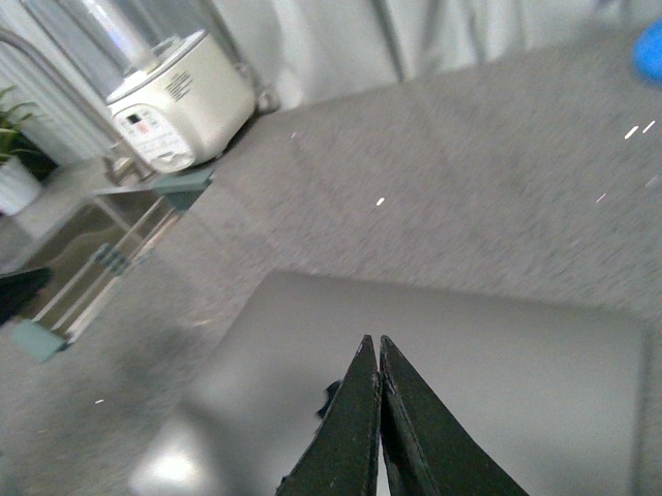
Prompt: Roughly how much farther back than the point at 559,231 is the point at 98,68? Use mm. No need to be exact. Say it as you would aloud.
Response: Three hundred ninety-six millimetres.

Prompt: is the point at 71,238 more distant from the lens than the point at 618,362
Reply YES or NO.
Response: YES.

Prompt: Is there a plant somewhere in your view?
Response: Yes, part of a green plant shows at the left edge.

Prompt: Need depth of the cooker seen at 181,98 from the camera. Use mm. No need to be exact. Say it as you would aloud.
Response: Six hundred seventy-eight millimetres.

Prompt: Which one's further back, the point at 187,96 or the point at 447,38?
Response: The point at 187,96.

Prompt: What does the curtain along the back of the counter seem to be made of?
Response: Light-coloured fabric

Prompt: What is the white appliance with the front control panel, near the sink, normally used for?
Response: Cooking rice

